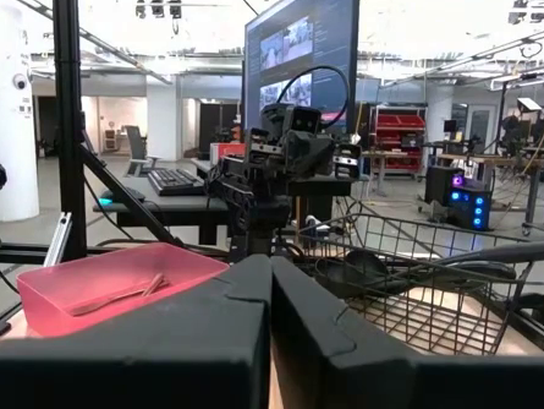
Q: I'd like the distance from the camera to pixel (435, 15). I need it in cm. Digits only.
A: 526.0
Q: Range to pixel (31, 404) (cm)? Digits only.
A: 3.4
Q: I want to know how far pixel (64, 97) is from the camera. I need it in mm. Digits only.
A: 679
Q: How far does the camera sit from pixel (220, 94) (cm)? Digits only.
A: 548.7
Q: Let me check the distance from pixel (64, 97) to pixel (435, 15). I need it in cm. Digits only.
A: 563.1
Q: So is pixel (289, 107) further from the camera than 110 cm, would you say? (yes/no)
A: No
